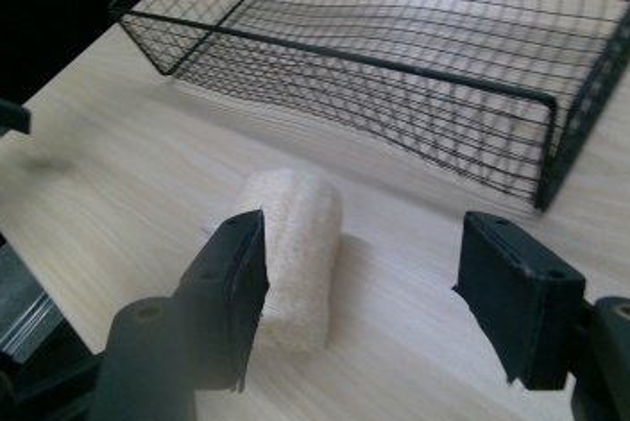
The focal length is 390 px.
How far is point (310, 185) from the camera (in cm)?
19.3
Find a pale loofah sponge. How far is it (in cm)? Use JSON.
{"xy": [296, 197], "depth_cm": 18.6}
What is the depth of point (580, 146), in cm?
21.0
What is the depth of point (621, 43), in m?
0.215
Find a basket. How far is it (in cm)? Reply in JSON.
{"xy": [475, 81], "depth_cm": 15.4}
